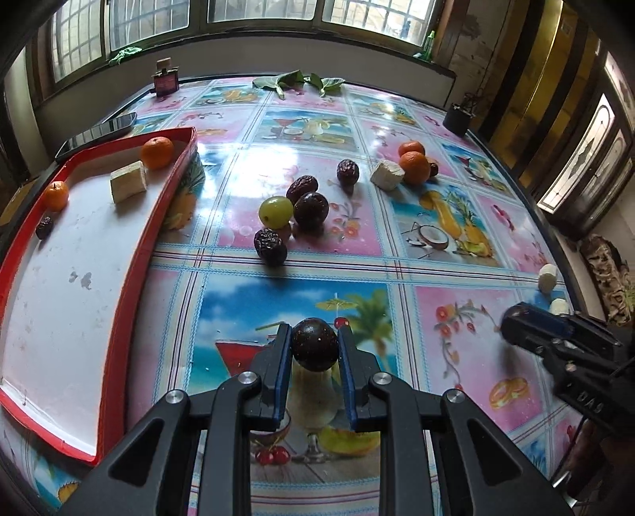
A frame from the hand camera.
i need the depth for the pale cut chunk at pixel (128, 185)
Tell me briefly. Depth: 16.2cm.
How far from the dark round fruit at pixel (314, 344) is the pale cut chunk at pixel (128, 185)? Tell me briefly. That's roughly 20.5cm.
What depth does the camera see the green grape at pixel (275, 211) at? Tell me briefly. It's 16.7cm away.
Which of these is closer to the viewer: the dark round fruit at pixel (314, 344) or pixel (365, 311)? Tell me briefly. The dark round fruit at pixel (314, 344) is closest.
